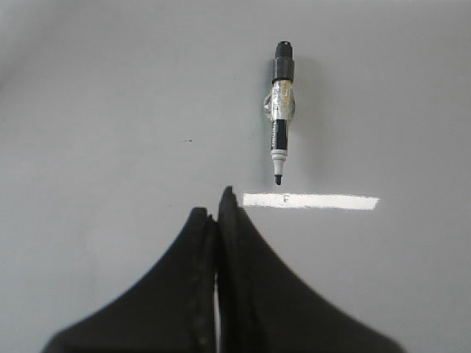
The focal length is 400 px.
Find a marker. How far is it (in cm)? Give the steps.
Position in the image: (278, 104)
Edges: (279, 43), (279, 184)
Span in pixels = 184 − 43 = 141 px
Actual span ≈ 13.6 cm
Distance from the camera = focal length × actual span / span in pixels = 400 × 13.6 / 141 = 38.6 cm
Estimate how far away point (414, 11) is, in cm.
41.3
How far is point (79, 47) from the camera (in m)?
0.402
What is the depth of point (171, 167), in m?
0.378
